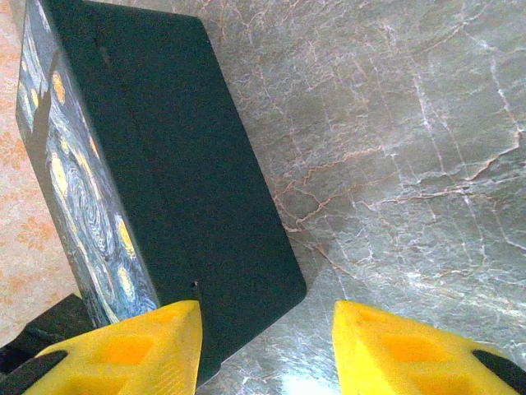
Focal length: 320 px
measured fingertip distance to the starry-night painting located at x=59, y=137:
130 millimeters.
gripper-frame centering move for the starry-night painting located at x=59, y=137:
Left by 98 millimeters, then up by 31 millimeters.
